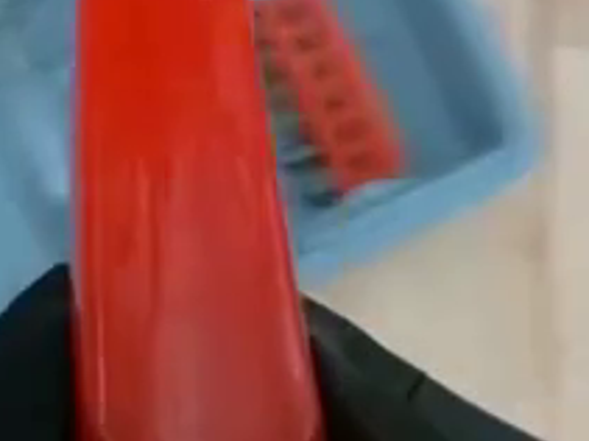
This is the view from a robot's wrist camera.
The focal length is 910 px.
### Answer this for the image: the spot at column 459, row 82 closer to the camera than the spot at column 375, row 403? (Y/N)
N.

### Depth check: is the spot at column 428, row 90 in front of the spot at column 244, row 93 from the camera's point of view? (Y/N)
N.

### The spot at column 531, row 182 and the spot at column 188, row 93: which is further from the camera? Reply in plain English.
As for the spot at column 531, row 182 and the spot at column 188, row 93, the farther away is the spot at column 531, row 182.

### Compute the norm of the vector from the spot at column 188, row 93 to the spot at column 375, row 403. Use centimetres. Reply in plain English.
Taking depth into account, the spot at column 188, row 93 and the spot at column 375, row 403 are 3.2 cm apart.

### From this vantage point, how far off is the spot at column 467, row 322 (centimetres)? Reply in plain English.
The spot at column 467, row 322 is at a depth of 24.8 cm.

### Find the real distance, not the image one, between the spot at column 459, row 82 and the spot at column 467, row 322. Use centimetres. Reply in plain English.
The real-world distance between the spot at column 459, row 82 and the spot at column 467, row 322 is approximately 6.3 cm.

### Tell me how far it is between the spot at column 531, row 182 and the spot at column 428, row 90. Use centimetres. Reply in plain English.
As the crow flies, the spot at column 531, row 182 to the spot at column 428, row 90 is 3.7 cm.

